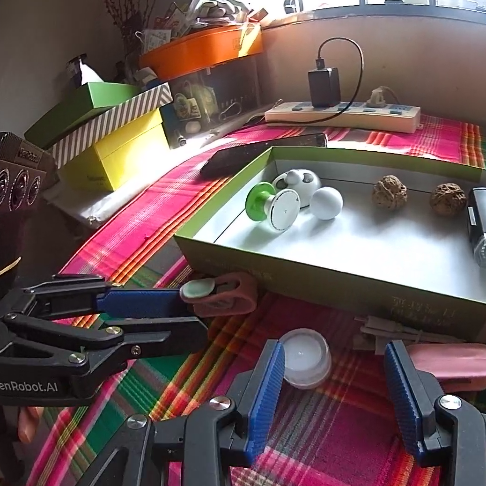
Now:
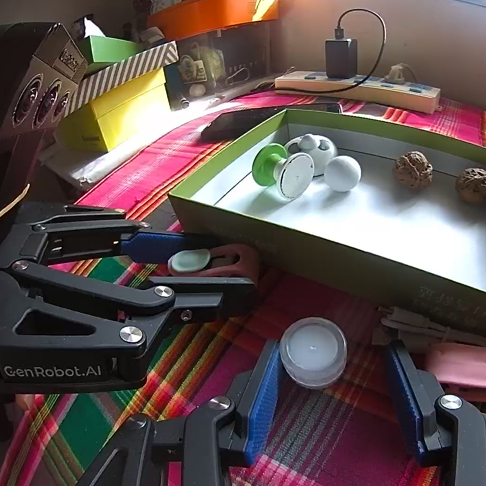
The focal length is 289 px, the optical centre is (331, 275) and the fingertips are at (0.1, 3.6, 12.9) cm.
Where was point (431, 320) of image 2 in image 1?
[404, 325]
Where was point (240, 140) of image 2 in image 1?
[233, 180]
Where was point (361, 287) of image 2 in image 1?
[342, 302]
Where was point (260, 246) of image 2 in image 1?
[256, 274]
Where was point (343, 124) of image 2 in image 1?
[325, 156]
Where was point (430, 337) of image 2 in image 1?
[404, 340]
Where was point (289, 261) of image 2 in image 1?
[281, 284]
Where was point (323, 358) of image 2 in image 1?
[309, 362]
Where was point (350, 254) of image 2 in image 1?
[333, 276]
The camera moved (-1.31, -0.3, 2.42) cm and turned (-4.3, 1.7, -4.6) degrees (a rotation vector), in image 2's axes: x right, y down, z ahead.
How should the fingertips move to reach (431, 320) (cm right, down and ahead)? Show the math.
Same point in image 1: (404, 325)
Lens distortion: small
Without the rotation = (404, 325) rotated by (4.3, -1.7, 4.6) degrees = (391, 308)
Disparity in x = 391 − 431 = -40 px
Pixels from centre = 391 − 331 = 60 px
Depth = (focal length × move right − pixels from centre × move ahead) ÷ disparity = (289 × (-1.31) − 60 × 2.42) ÷ (-40) = (-378.59 − 145.2) ÷ (-40) = -523.79 ÷ (-40) = 13.1 cm
Right of the camera ≈ 4.8 cm
Down from the camera ≈ 2.2 cm
Offset = (right, down, depth) − fingertips = (4.8, 2.2, 13.1) − (0.1, 3.6, 12.9) = (4.7, -1.4, 0.2) cm
Would closing now pinch that exact spot? maybe
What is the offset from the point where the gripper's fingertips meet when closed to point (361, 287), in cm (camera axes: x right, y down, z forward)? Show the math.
Same point in image 1: (342, 302)
Lens distortion: small
Without the rotation = (342, 302) rotated by (4.3, -1.7, 4.6) degrees = (332, 281)
Disparity in x = 332 − 361 = -29 px
Pixels from centre = 332 − 331 = 1 px
Depth = (focal length × move right − pixels from centre × move ahead) ÷ disparity = (289 × (-1.31) − 1 × 2.42) ÷ (-29) = (-378.59 − 2.42) ÷ (-29) = -381.01 ÷ (-29) = 13.1 cm
Right of the camera = (x − centre x) × depth ÷ focal length = (361 − 331) × 13.1 ÷ 289 = 1.4 cm
Down from the camera = (y − centre y) × depth ÷ focal length = (287 − 275) × 13.1 ÷ 289 = 0.5 cm
Offset = (right, down, depth) − fingertips = (1.4, 0.5, 13.1) − (0.1, 3.6, 12.9) = (1.3, -3.1, 0.2) cm
Would closing now pinch that exact spot? no
